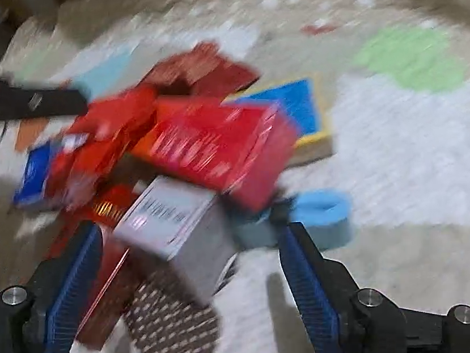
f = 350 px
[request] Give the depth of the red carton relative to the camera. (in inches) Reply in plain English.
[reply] Roughly 5.8 inches.
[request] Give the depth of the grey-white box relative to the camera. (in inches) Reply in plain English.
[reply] Roughly 5.5 inches.
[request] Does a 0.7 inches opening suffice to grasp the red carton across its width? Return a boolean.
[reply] False
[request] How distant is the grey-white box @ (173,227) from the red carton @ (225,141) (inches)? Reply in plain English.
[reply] That's roughly 1.7 inches.
